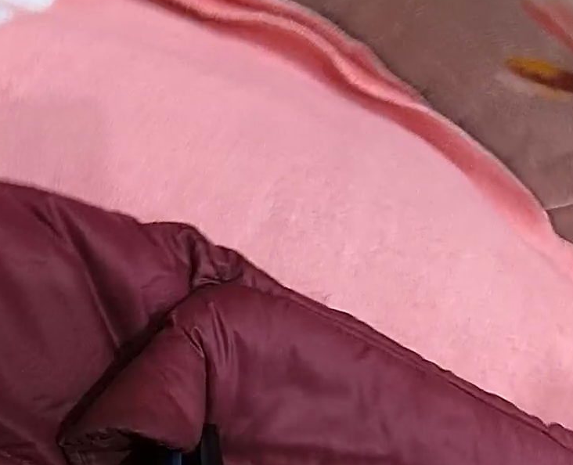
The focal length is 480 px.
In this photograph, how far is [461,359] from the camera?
179mm

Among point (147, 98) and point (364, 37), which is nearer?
point (147, 98)

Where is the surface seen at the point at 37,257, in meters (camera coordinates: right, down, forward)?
(-0.056, 0.004, 0.099)

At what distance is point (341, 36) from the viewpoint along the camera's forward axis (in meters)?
0.25

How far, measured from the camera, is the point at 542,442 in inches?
5.91

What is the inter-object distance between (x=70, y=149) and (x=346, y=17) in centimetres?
16.3

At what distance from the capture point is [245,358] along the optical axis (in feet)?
0.36

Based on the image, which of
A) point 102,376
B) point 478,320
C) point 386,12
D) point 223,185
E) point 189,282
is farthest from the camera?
point 386,12

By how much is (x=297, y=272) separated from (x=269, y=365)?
55 millimetres

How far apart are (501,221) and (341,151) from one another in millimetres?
111

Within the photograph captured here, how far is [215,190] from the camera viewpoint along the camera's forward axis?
0.558 ft

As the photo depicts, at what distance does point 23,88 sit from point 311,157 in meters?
0.12

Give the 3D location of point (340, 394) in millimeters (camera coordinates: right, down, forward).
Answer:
(15, 42, 123)

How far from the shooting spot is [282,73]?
242 mm

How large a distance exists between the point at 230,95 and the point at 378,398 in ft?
0.47

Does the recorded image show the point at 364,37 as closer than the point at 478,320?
No

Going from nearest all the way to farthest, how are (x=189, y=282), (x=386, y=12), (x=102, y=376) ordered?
(x=102, y=376) → (x=189, y=282) → (x=386, y=12)

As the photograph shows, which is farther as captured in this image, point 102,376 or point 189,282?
point 189,282

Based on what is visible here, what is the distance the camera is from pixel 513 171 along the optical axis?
0.29 meters

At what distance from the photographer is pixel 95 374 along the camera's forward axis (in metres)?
0.10

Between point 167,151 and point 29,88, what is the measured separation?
0.197 ft

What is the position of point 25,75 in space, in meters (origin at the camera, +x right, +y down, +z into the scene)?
(-0.097, -0.066, 0.162)

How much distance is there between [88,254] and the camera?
0.11 m
